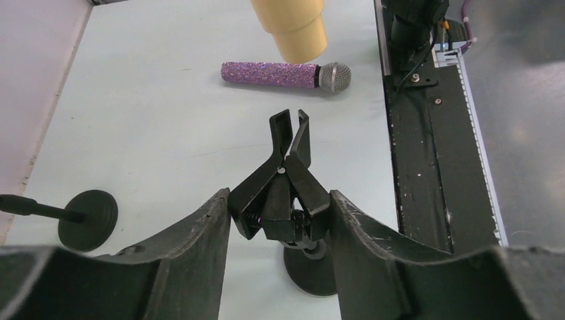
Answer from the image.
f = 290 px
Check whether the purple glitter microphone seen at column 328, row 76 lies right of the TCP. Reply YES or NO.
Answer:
YES
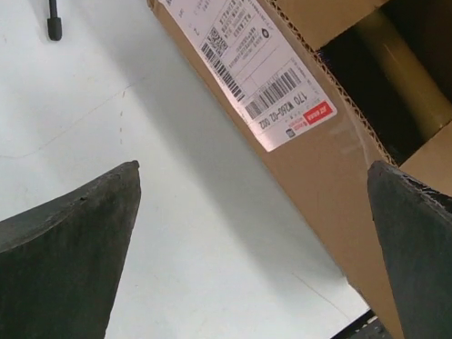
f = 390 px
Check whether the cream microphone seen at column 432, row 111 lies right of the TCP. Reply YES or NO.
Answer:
YES
